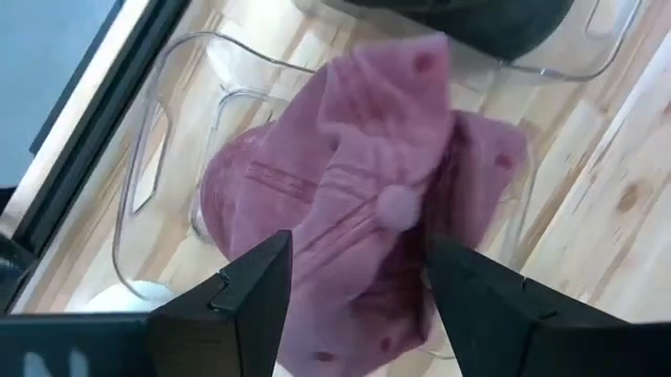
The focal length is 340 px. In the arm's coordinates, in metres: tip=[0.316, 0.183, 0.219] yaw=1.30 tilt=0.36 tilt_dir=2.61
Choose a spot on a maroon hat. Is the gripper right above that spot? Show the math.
Maroon hat: pixel (367, 211)
Where the gripper would land: (356, 239)
Offset right in the image ≈ 0.005 m
Offset up in the image ≈ 0.012 m
Image right, in the arm's axes = (cos(yaw), sin(yaw)) = (cos(1.30), sin(1.30)) = (0.267, 0.964)
Image up, in the arm's axes = (-sin(yaw), cos(yaw)) = (-0.964, 0.267)
Move = offset right * image right + offset up * image up = 0.005 * (0.267, 0.964) + 0.012 * (-0.964, 0.267) = (-0.010, 0.008) m
Target = tip + move = (0.316, 0.183) + (-0.010, 0.008) = (0.306, 0.191) m
Length of the move = sqrt((-0.010)^2 + 0.008^2) = 0.013 m
Lined up (within 0.02 m)? 0.013 < 0.02, so yes
